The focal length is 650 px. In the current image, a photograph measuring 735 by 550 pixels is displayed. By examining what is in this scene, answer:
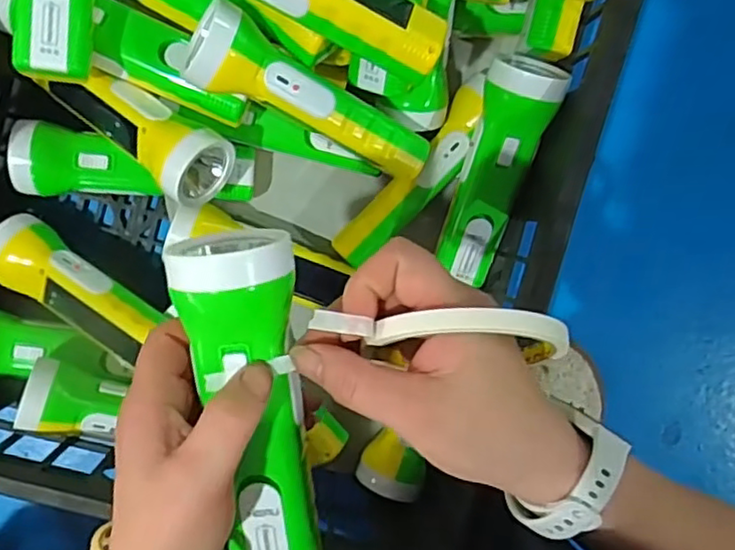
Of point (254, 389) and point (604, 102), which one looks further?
point (604, 102)

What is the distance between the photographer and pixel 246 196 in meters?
0.48

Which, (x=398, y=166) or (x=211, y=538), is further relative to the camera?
(x=398, y=166)

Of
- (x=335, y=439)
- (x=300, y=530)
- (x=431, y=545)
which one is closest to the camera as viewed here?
(x=300, y=530)

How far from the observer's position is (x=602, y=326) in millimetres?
544

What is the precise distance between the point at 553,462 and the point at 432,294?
8.6 centimetres

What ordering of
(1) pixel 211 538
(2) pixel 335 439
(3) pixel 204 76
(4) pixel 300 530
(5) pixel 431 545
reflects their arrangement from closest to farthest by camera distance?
1. (1) pixel 211 538
2. (4) pixel 300 530
3. (3) pixel 204 76
4. (5) pixel 431 545
5. (2) pixel 335 439

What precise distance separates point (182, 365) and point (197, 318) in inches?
1.18

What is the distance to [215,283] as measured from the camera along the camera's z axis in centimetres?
26.7

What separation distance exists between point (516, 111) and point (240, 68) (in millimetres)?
179

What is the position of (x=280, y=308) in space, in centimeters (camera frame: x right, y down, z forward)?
(-3.7, 1.4, 27.7)

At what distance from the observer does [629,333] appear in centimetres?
55.0

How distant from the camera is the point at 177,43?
1.390ft

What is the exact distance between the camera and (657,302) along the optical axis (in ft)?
1.80

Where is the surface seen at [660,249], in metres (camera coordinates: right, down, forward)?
(0.246, -0.021, 0.542)

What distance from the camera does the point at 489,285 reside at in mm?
499

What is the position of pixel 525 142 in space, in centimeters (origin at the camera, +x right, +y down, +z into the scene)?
(10.6, -8.9, 43.4)

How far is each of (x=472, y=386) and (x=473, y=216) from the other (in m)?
0.23

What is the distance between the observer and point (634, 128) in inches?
20.66

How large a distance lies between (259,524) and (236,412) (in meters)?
0.07

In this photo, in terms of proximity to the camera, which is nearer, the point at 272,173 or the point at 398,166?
the point at 398,166

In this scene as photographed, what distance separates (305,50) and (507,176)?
16.0 centimetres

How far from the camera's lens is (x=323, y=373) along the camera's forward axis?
26.5 centimetres
